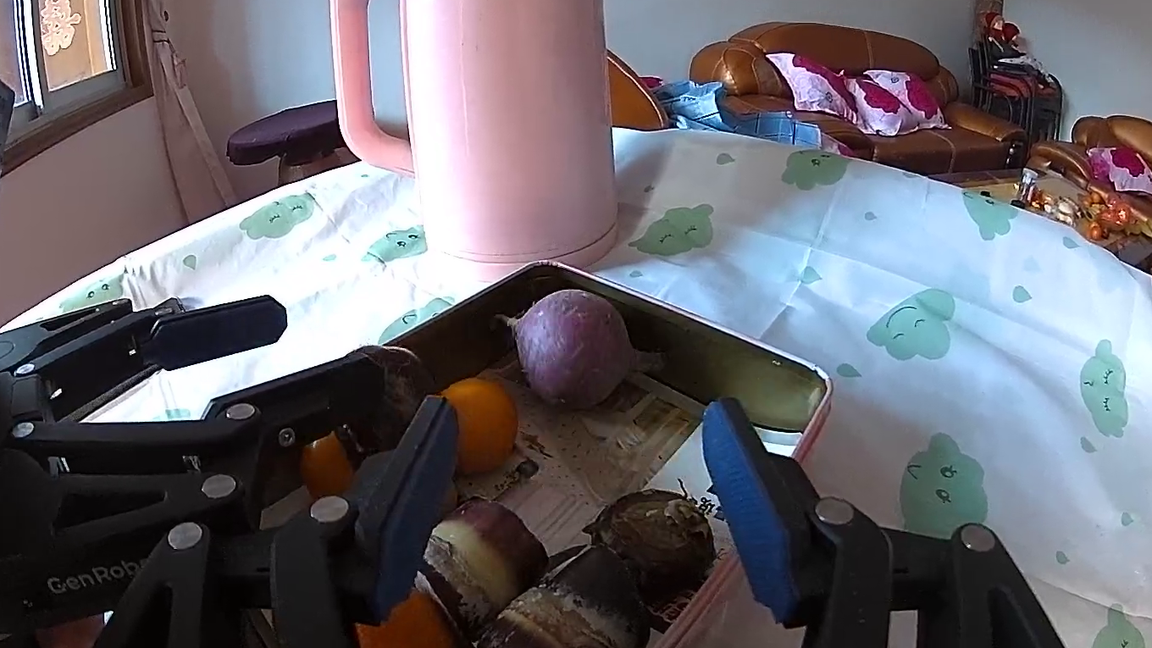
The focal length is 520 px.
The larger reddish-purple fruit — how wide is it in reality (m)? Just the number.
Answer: 0.045
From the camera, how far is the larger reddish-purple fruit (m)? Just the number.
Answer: 0.197
